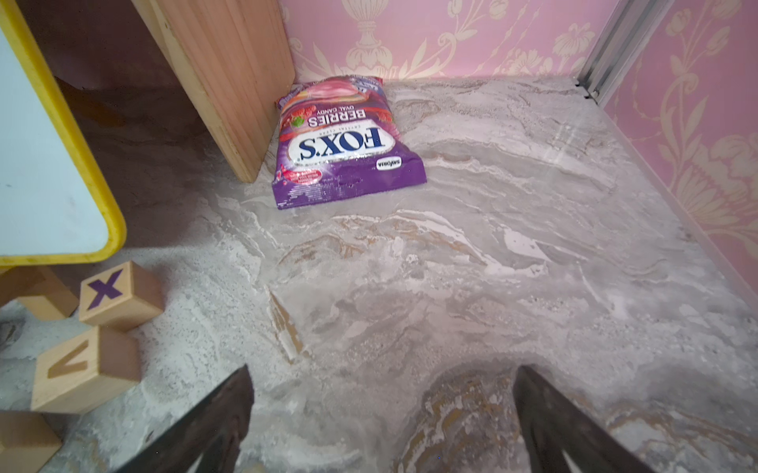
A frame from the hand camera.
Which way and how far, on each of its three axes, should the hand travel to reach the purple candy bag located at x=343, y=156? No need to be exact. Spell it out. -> Left three centimetres, up four centimetres and forward eighteen centimetres
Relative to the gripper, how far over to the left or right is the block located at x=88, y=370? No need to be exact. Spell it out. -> Left sixteen centimetres
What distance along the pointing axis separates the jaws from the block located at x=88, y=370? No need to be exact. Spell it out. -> Three centimetres
